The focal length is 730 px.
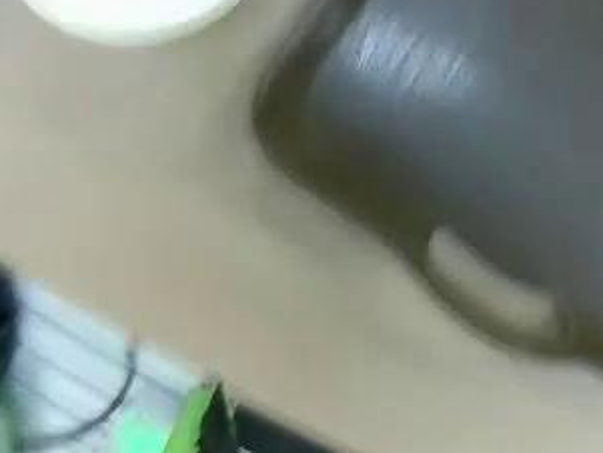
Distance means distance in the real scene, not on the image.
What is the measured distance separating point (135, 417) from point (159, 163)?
0.871 feet

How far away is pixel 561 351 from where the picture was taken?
0.325 metres

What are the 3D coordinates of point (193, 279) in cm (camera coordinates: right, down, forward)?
(-5.0, 2.4, 33.4)

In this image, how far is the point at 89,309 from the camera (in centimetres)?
33.8

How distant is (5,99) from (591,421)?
342 mm

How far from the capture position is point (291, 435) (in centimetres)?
49.8

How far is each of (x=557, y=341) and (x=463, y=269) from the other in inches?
2.27

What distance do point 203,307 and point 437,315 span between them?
0.112m

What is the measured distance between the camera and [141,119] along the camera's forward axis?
1.021 feet

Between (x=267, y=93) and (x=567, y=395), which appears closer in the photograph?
(x=267, y=93)

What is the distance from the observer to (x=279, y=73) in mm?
286

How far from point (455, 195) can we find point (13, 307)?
13.02 inches

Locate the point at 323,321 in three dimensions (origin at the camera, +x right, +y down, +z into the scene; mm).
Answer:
(10, 45, 343)

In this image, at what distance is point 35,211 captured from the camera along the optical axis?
0.321 meters

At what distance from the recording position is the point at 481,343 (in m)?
0.351

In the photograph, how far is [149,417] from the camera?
0.514 m

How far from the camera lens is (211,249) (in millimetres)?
330

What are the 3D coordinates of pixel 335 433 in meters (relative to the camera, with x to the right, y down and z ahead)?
(0.015, 0.106, 0.364)
